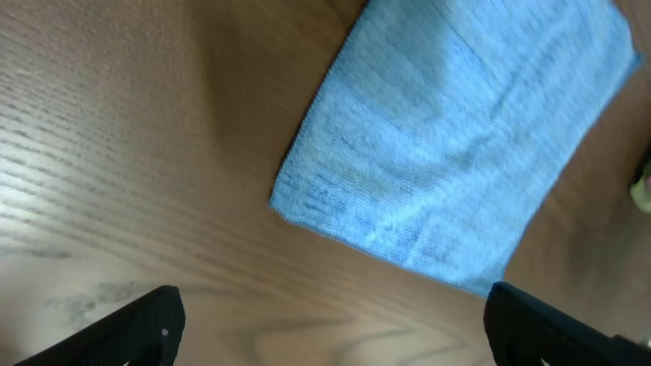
the blue cloth at (x=471, y=84) in-plane TCP correction (inches; positive means right and up)	[4.6, 1.1]
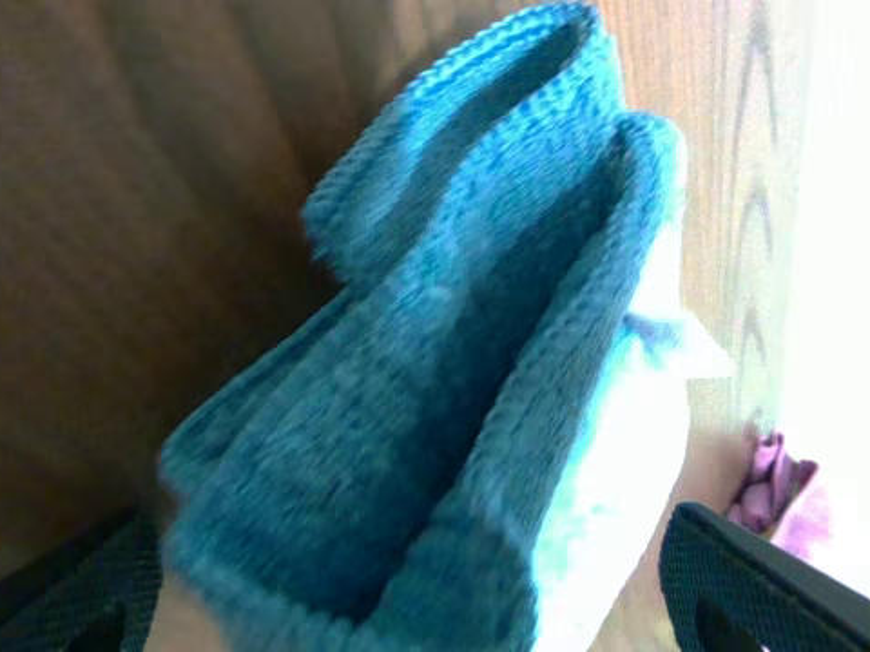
the blue cloth at (x=363, y=468) in-plane TCP correction (inches; positive means right and up)	[-0.2, 0.7]
